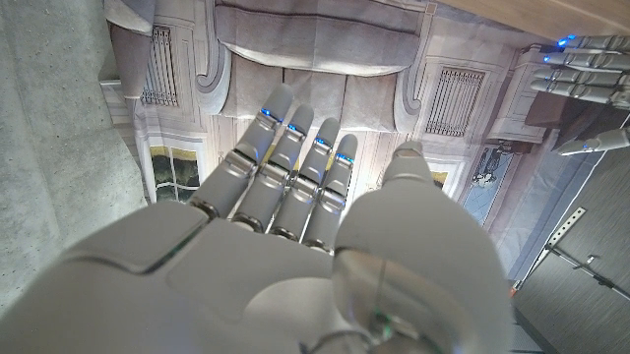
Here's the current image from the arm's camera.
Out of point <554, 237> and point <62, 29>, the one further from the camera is point <554, 237>.
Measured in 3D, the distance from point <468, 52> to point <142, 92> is 94cm.
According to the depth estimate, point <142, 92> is 59cm from the camera.
